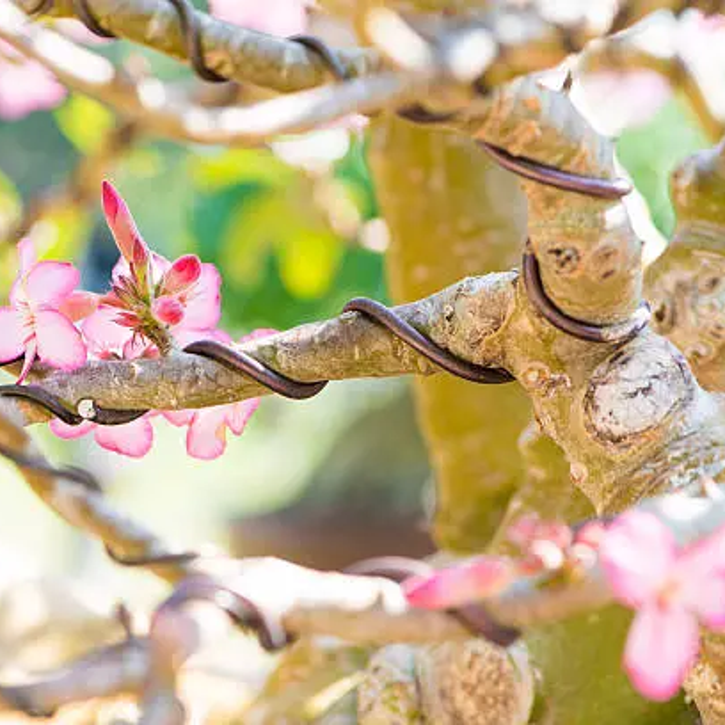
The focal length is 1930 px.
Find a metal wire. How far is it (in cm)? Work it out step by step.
Pixel: (427, 343)
Edges: (350, 301), (498, 384)
Span in the image = sqrt((498 - 350)^2 + (384 - 301)^2) = 170 px
Physical span: about 7.1 cm
Distance from the camera = focal length * physical span / span in the image = 1930 * 7.1 / 170 = 80.6 cm
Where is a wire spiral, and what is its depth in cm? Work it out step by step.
Pixel: (231, 608)
Edges: (176, 587), (292, 638)
Span in the image = sqrt((292 - 176)^2 + (638 - 587)^2) = 127 px
Physical span: about 4.2 cm
Distance from the camera = focal length * physical span / span in the image = 1930 * 4.2 / 127 = 63.8 cm
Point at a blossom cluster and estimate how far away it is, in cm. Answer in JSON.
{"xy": [629, 580], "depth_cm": 61.7}
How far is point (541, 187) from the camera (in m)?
0.729
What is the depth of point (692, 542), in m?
0.636
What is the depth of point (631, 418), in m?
0.793
